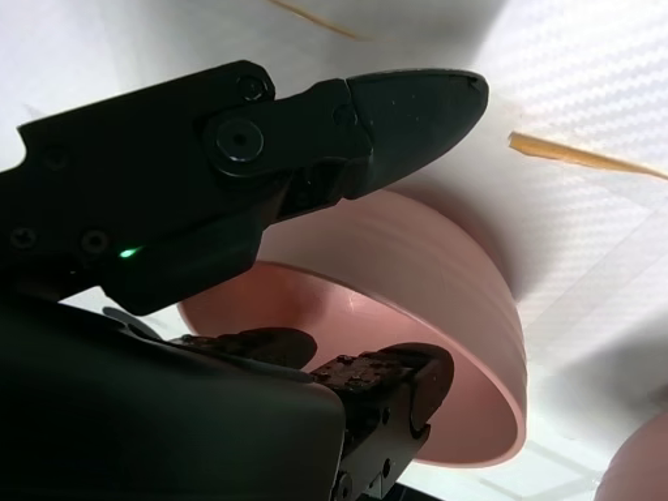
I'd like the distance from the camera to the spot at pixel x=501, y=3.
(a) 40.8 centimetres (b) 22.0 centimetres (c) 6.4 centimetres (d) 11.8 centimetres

(d) 11.8 centimetres

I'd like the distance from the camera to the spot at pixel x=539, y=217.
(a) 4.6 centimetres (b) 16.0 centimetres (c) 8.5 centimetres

(b) 16.0 centimetres

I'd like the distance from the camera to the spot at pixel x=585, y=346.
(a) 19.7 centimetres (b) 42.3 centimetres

(a) 19.7 centimetres

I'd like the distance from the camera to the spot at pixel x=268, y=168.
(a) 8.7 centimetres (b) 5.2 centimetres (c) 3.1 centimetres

(a) 8.7 centimetres

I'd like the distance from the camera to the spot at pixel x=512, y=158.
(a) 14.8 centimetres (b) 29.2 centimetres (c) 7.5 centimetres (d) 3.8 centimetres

(a) 14.8 centimetres

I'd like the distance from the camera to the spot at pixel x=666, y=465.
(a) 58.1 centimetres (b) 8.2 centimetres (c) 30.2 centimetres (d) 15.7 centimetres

(d) 15.7 centimetres

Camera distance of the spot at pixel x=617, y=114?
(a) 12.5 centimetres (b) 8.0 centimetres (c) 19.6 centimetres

(a) 12.5 centimetres

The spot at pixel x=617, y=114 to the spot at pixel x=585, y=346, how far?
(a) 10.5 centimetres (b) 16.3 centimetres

(a) 10.5 centimetres

